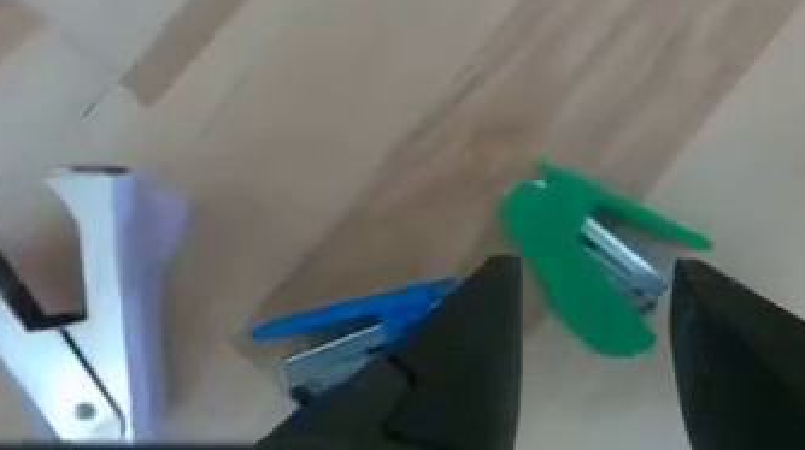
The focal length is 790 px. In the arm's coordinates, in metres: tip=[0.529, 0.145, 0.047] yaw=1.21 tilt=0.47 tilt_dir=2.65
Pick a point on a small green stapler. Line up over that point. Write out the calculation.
Small green stapler: at (582, 261)
Where the gripper would land: (561, 272)
Offset right in the image ≈ 0.004 m
Offset up in the image ≈ 0.001 m
Image right, in the arm's axes = (cos(yaw), sin(yaw)) = (cos(1.21), sin(1.21)) = (0.353, 0.936)
Image up, in the arm's axes = (-sin(yaw), cos(yaw)) = (-0.936, 0.353)
Move = offset right · image right + offset up · image up = 0.004 · (0.353, 0.936) + 0.001 · (-0.936, 0.353) = (0.000, 0.004) m
Target = tip + move = (0.529, 0.145) + (0.000, 0.004) = (0.529, 0.149) m
Length of the move = √(0.000² + 0.004²) = 0.004 m
Already lined up (within 0.02 m)? 0.004 < 0.02, so yes
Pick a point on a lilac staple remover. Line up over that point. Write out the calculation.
Lilac staple remover: at (114, 287)
Where the gripper would land: (561, 272)
Offset right in the image ≈ -0.082 m
Offset up in the image ≈ -0.003 m
Image right, in the arm's axes = (cos(yaw), sin(yaw)) = (cos(1.21), sin(1.21)) = (0.353, 0.936)
Image up, in the arm's axes = (-sin(yaw), cos(yaw)) = (-0.936, 0.353)
Move = offset right · image right + offset up · image up = -0.082 · (0.353, 0.936) + (-0.003) · (-0.936, 0.353) = (-0.026, -0.078) m
Target = tip + move = (0.529, 0.145) + (-0.026, -0.078) = (0.503, 0.067) m
Length of the move = √((-0.026)² + (-0.078)²) = 0.082 m
Already lined up (within 0.02 m)? 0.082 ≥ 0.02, so no
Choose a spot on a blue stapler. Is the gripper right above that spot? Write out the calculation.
Blue stapler: at (343, 330)
Where the gripper would land: (561, 272)
Offset right in the image ≈ -0.044 m
Offset up in the image ≈ -0.012 m
Image right, in the arm's axes = (cos(yaw), sin(yaw)) = (cos(1.21), sin(1.21)) = (0.353, 0.936)
Image up, in the arm's axes = (-sin(yaw), cos(yaw)) = (-0.936, 0.353)
Move = offset right · image right + offset up · image up = -0.044 · (0.353, 0.936) + (-0.012) · (-0.936, 0.353) = (-0.004, -0.045) m
Target = tip + move = (0.529, 0.145) + (-0.004, -0.045) = (0.525, 0.100) m
Length of the move = √((-0.004)² + (-0.045)²) = 0.045 m
Lined up (within 0.02 m)? 0.045 ≥ 0.02, so no
